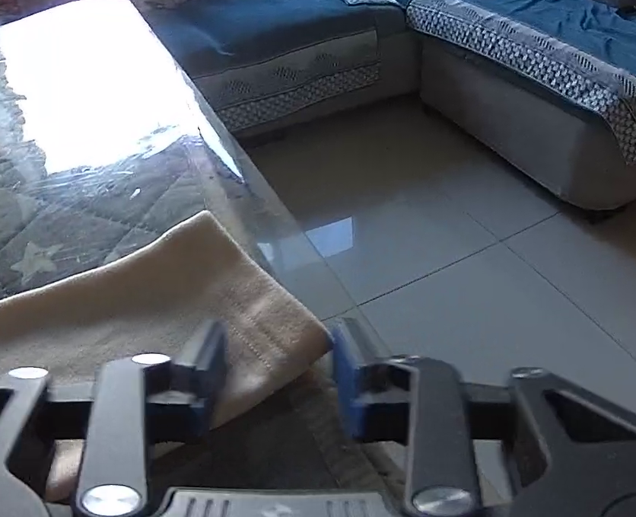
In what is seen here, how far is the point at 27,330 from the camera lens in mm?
177

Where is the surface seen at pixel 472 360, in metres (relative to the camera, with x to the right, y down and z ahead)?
(0.276, 0.184, 0.974)

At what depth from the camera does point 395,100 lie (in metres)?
1.69

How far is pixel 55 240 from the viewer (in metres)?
0.22

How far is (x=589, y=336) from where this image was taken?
3.260ft

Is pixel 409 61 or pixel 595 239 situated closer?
pixel 595 239

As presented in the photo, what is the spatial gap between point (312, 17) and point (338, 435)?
1416mm

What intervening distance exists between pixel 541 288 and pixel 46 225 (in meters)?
1.04

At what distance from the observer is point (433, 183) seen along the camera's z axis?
138.0 cm

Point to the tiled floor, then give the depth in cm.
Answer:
(544, 282), 111.1 cm

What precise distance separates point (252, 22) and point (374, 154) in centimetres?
48.0

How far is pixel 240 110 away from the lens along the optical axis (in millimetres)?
1407

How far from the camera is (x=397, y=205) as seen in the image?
1324 mm

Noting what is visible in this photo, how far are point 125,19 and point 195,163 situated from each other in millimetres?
289

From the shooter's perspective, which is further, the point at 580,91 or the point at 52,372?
the point at 580,91

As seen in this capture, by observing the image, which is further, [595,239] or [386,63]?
[386,63]

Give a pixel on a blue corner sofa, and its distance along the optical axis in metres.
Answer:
(506,38), 1.223 metres

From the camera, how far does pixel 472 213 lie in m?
1.29

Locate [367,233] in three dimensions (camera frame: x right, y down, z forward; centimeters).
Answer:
(10.9, -5.5, 125.1)
